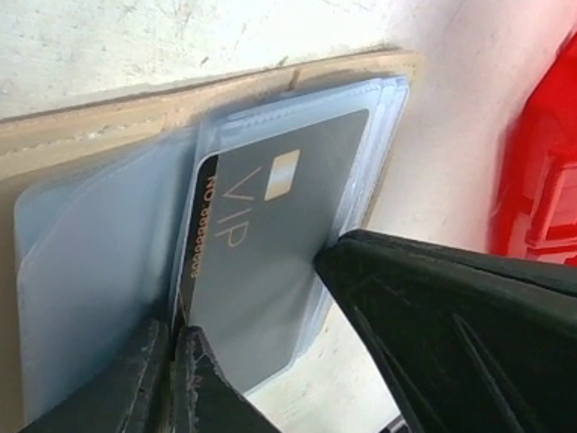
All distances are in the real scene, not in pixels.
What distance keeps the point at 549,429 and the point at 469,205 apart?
0.213 meters

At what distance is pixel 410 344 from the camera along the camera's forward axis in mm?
173

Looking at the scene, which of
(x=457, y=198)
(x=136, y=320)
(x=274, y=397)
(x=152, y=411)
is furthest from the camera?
(x=457, y=198)

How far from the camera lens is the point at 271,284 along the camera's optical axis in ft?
0.565

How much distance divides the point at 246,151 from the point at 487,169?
0.246 metres

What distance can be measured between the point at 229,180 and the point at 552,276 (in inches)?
3.38

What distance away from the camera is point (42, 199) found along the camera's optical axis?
0.327ft

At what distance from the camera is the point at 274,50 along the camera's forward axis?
0.139 m

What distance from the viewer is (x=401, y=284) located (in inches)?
6.67

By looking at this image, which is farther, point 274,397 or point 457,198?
point 457,198

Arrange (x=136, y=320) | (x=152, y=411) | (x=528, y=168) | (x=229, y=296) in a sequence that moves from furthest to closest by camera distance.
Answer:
(x=528, y=168) > (x=229, y=296) > (x=136, y=320) > (x=152, y=411)

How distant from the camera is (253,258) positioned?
0.158 meters

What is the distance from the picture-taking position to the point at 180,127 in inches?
4.78

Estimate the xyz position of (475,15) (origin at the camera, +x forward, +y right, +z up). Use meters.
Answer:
(0.226, 0.059, 0.064)

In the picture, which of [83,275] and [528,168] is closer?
[83,275]

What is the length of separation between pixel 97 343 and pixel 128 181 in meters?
0.036

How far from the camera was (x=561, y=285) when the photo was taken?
0.167 metres

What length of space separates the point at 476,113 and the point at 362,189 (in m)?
0.117

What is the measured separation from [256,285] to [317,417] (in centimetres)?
19.6

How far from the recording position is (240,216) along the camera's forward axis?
14.4cm

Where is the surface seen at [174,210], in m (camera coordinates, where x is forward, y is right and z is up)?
(0.128, -0.023, 0.001)

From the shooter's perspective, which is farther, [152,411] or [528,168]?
[528,168]

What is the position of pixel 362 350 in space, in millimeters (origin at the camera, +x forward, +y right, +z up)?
(346, 37, -70)
